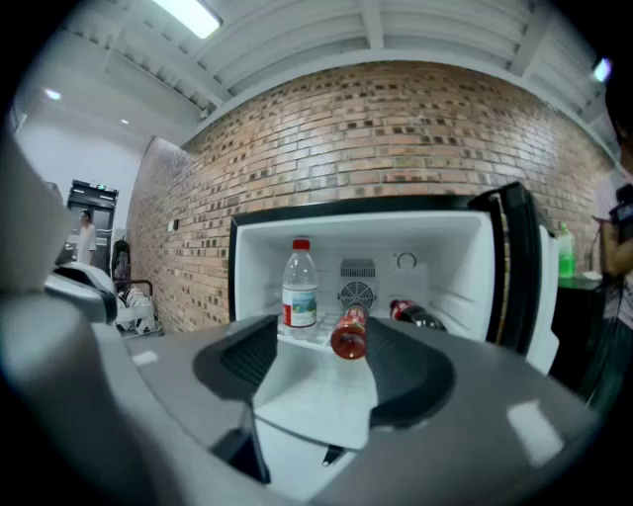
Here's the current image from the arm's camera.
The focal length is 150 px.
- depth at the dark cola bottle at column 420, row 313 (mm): 194
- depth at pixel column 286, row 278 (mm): 252
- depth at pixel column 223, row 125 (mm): 954
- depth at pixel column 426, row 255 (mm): 308
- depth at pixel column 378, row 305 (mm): 342
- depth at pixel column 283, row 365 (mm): 330
